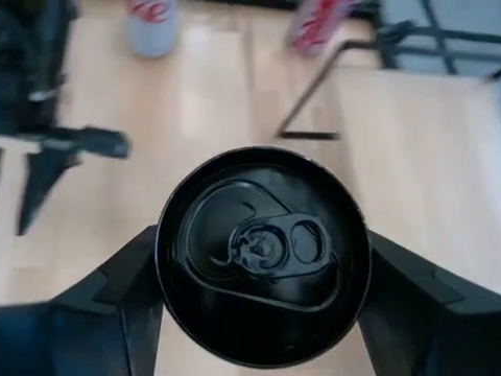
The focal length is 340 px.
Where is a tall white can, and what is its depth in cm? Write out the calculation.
Position in the image: (146, 43)
Edge pixels: (127, 28), (175, 28)
Span in the image = 175 - 127 = 48 px
True span: about 6.1 cm
Distance from the camera = focal length * true span / span in the image = 340 * 6.1 / 48 = 43.2 cm
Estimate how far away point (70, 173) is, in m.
0.40
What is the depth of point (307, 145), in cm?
47.8
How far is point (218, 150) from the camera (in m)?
0.45
